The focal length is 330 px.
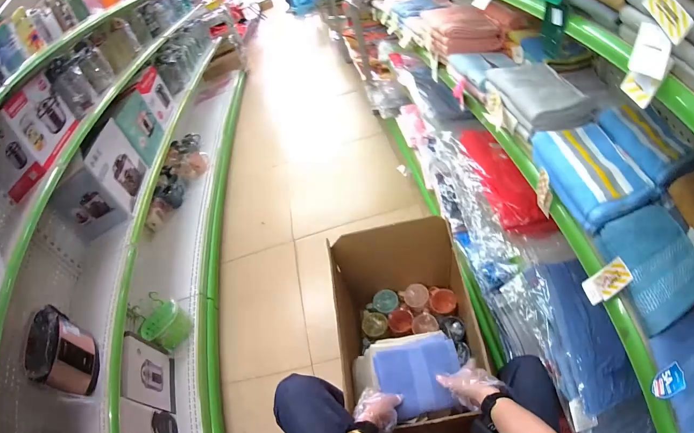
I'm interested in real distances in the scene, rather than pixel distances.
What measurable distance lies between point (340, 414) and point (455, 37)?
89.6cm

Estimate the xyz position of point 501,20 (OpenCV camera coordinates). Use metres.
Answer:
(0.408, -0.558, 0.734)

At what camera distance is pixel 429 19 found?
31.49 inches

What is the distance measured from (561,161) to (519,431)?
0.423 m

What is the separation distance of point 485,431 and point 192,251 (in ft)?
4.526

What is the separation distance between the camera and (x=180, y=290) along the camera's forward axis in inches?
50.22

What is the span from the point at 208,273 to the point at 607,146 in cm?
148.7

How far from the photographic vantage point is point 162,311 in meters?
1.088

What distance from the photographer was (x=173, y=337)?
3.503ft

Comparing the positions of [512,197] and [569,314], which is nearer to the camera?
[569,314]

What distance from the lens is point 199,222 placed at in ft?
5.082

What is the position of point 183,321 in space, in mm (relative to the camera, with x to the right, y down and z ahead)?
(-613, 372, 1082)

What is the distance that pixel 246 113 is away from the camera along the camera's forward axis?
2627 mm

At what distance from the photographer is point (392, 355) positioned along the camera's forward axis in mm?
695

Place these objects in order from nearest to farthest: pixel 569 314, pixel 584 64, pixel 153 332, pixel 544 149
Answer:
pixel 544 149, pixel 569 314, pixel 584 64, pixel 153 332

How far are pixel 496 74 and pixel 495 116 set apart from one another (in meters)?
0.105

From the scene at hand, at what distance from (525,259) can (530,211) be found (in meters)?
0.127

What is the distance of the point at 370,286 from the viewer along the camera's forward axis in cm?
110.8

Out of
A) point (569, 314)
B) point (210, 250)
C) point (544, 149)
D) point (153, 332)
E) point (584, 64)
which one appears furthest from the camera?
point (210, 250)

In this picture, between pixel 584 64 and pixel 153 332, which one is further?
pixel 153 332

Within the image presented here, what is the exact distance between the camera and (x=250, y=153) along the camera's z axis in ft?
7.288

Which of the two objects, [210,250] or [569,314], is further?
[210,250]

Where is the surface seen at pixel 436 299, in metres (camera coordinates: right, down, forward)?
(0.306, 0.284, 1.083)
